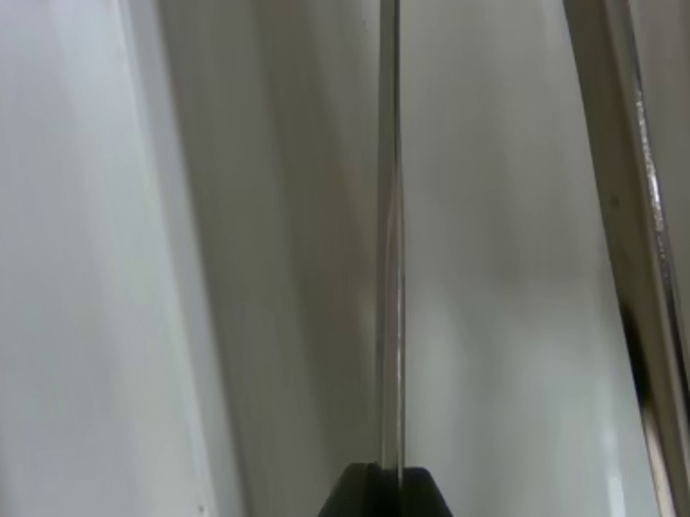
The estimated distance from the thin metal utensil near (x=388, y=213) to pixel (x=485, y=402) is 5.6 cm.
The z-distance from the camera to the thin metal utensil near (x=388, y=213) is 15.1 cm.
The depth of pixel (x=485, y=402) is 15.2 cm.
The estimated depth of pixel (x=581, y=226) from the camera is 15.0 cm.
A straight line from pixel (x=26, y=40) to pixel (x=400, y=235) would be 10.3 cm long.
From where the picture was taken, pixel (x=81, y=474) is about 14.4 cm away.
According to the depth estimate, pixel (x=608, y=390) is 15.2 cm from the camera.
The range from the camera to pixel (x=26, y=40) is 14.9 cm.
